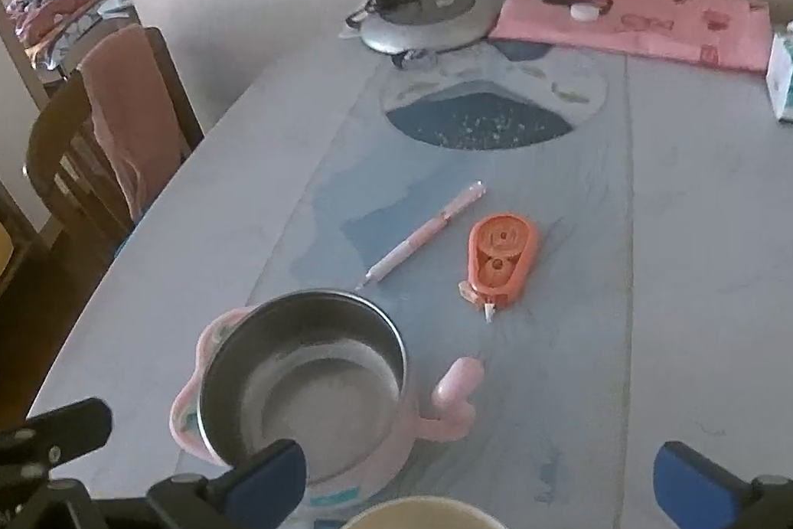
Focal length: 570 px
How wide does the hand have to open to take the orange tape dispenser?
(a) 96 millimetres
(b) 45 millimetres
(c) 65 millimetres
b
What's the distance to the orange tape dispenser from the camera position?
(a) 206 millimetres
(b) 102 millimetres
(c) 418 millimetres
c
